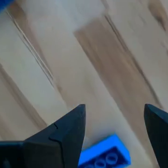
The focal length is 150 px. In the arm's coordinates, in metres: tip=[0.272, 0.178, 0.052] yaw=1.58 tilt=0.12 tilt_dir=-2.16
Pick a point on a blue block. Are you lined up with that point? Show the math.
Blue block: pixel (104, 154)
Where the gripper would land: (117, 85)
Gap right in the picture ≈ -0.013 m
Gap up in the picture ≈ -0.080 m
Picture right, in the arm's axes = (cos(yaw), sin(yaw)) = (cos(1.58), sin(1.58)) = (-0.009, 1.000)
Picture up, in the arm's axes = (-sin(yaw), cos(yaw)) = (-1.000, -0.009)
Move = gap right · picture right + gap up · picture up = -0.013 · (-0.009, 1.000) + (-0.080) · (-1.000, -0.009) = (0.080, -0.012) m
New position = tip + move = (0.272, 0.178) + (0.080, -0.012) = (0.352, 0.166) m
Distance to move = √(0.080² + (-0.012)²) = 0.081 m
Lined up (within 0.02 m)? 0.081 ≥ 0.02, so no
